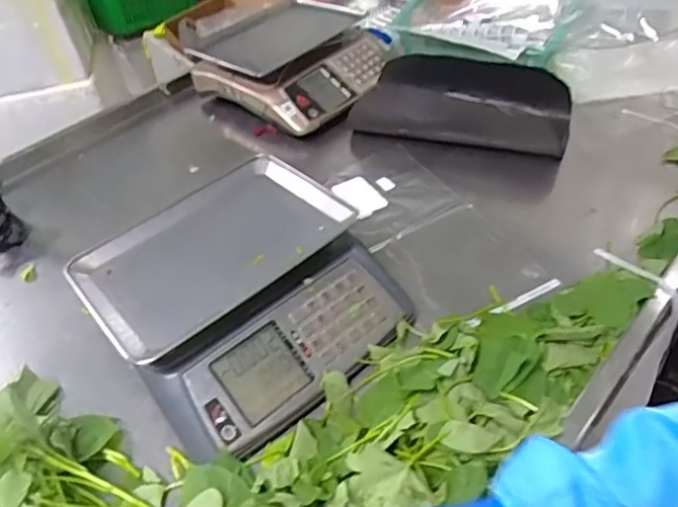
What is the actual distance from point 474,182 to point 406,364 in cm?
44.6

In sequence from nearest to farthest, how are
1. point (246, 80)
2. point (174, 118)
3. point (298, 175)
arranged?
point (298, 175) → point (246, 80) → point (174, 118)

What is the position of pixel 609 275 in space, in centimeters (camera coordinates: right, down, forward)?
(36.0, 3.0, 75.1)

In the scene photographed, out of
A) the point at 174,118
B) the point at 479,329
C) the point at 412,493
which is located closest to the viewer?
the point at 412,493

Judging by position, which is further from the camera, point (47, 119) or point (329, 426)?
point (47, 119)

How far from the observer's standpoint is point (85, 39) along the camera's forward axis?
6.332ft

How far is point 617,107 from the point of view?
102.7 centimetres

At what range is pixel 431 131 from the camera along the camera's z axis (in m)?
1.002

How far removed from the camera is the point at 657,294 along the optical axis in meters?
0.672

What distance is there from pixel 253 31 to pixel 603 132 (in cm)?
91.5

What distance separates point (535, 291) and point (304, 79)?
630 millimetres

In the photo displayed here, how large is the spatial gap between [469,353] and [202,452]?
1.065ft

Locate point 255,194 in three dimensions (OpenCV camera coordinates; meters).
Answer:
(-0.121, -0.086, 0.829)

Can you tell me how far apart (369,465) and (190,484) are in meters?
0.198

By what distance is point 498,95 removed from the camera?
1.106m

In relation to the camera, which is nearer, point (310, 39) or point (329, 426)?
point (329, 426)

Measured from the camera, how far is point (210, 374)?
63.7cm

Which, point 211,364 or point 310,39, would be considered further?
point 310,39

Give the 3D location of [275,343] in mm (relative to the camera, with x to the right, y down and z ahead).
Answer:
(-75, 106, 670)

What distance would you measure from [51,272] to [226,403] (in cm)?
46.9

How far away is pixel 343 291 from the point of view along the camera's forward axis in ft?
2.329

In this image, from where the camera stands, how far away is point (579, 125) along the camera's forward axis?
1014mm

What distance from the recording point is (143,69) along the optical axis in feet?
6.974
